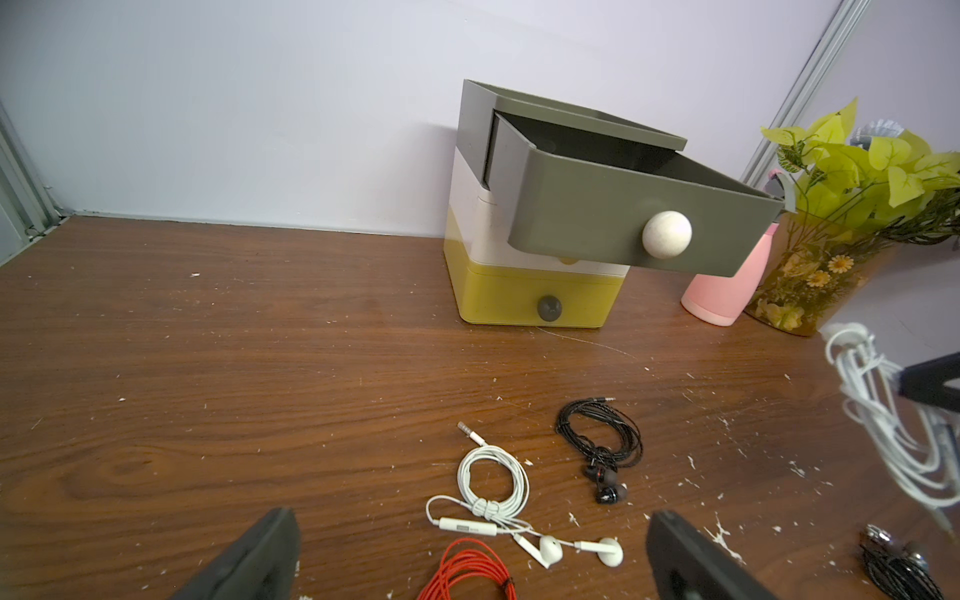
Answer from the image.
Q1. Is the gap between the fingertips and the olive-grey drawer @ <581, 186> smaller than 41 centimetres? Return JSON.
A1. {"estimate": true}

